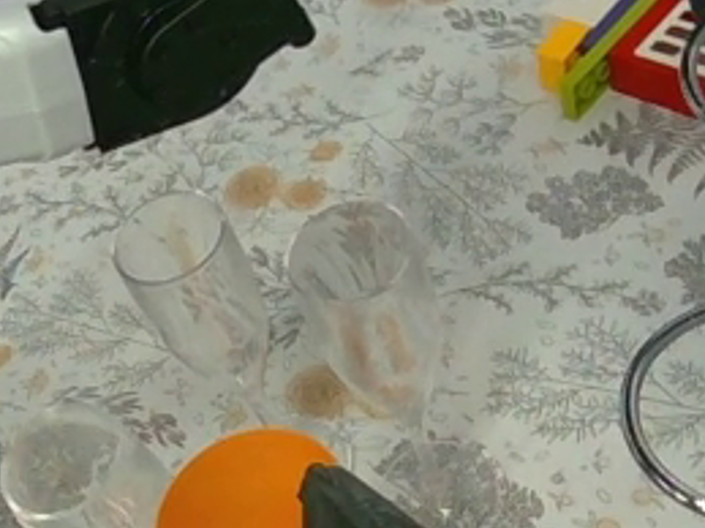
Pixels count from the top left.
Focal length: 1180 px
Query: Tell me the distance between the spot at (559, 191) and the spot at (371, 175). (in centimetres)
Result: Estimated: 12.0 cm.
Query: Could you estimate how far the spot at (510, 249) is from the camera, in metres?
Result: Somewhere near 0.737 m.
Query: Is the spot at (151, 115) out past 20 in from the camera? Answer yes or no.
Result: no
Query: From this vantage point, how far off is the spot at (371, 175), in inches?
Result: Roughly 31.5 in from the viewpoint.
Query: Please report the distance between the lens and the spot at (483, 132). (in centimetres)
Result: 80.3 cm.
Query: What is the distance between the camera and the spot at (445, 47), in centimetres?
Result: Somewhere near 86.2 cm.
